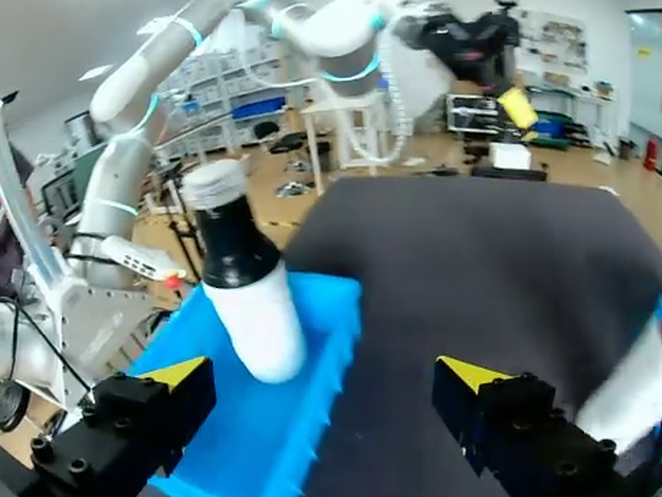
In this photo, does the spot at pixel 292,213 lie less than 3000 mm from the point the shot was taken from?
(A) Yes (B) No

(A)

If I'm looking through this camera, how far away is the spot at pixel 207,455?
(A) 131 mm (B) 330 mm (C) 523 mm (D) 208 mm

(D)

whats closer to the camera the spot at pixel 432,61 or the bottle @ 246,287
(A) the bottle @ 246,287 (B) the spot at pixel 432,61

(A)

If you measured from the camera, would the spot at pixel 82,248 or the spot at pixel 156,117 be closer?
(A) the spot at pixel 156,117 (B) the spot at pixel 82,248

(B)

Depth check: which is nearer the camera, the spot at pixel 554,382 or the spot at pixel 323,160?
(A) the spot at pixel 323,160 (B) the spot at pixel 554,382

(B)

